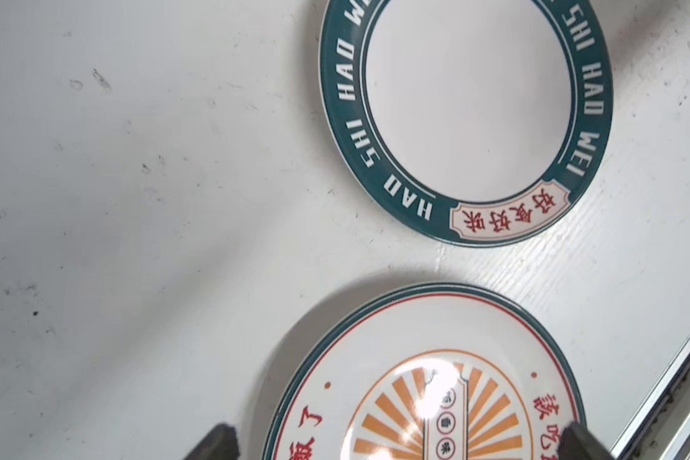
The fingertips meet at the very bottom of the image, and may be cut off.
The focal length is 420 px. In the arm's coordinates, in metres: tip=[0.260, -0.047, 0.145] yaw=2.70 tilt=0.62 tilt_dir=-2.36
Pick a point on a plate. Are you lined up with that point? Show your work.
Plate: pixel (463, 51)
Where the gripper would land if it went straight down: (336, 340)
Gap right in the picture ≈ 0.075 m
Gap up in the picture ≈ 0.150 m
Picture right, in the arm's axes = (cos(yaw), sin(yaw)) = (cos(2.70), sin(2.70)) = (-0.904, 0.427)
Picture up, in the arm's axes = (-sin(yaw), cos(yaw)) = (-0.427, -0.904)
Move = gap right * picture right + gap up * picture up = 0.075 * (-0.904, 0.427) + 0.150 * (-0.427, -0.904) = (-0.132, -0.104) m
New position = tip + move = (0.260, -0.047) + (-0.132, -0.104) = (0.128, -0.151) m
Length of the move = sqrt((-0.132)^2 + (-0.104)^2) = 0.168 m
Lined up (within 0.02 m)? 0.168 >= 0.02, so no
